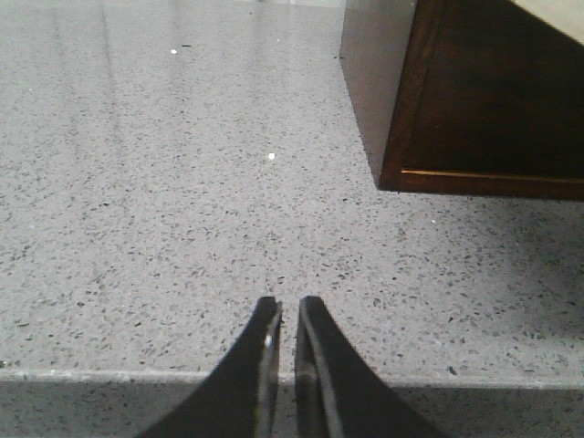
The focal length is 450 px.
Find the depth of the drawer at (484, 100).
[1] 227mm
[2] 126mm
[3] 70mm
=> 1
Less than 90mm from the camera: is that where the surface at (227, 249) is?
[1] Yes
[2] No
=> 2
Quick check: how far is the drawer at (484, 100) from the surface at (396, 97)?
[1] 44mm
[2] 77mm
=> 1
